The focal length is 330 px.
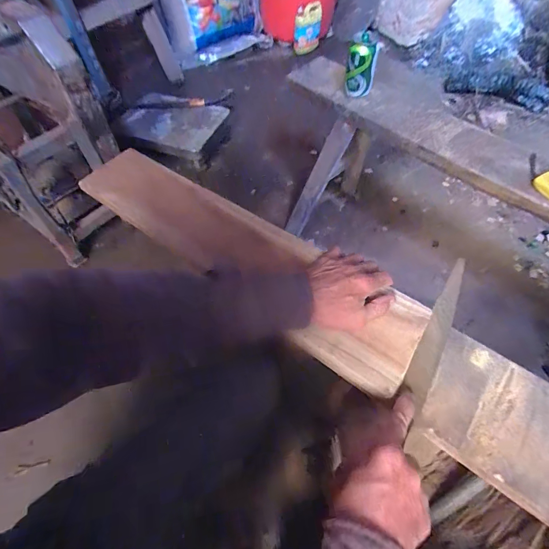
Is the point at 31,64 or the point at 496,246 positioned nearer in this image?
the point at 31,64

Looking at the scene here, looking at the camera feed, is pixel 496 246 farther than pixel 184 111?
No

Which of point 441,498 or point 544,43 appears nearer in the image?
point 441,498

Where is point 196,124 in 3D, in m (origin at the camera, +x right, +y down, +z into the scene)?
(-0.323, -0.622, 1.356)

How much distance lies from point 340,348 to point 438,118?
62.8cm

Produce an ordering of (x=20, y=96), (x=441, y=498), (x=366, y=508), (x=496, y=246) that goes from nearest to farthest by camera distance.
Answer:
(x=366, y=508) < (x=441, y=498) < (x=20, y=96) < (x=496, y=246)

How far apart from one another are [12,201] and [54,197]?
0.120 meters

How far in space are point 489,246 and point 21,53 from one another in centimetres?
144.2

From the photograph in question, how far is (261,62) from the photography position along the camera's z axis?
2.048 metres

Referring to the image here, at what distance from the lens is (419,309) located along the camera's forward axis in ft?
1.440

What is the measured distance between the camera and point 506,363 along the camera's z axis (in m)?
0.428

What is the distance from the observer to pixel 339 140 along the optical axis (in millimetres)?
832

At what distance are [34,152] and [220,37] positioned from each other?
1494 millimetres

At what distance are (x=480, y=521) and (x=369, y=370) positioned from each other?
0.303 meters

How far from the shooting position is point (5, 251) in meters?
1.028

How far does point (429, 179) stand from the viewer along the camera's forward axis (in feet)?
4.150

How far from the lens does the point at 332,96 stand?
2.615ft

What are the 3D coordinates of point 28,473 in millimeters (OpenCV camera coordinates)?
(-596, 481, 791)

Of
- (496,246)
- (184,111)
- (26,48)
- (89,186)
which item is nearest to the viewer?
(89,186)

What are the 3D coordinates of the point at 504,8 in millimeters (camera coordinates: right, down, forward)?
(1208, -1398, 1717)

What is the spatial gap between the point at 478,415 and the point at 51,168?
124.4cm

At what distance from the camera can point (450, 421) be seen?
39.6 centimetres

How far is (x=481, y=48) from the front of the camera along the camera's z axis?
1765 mm
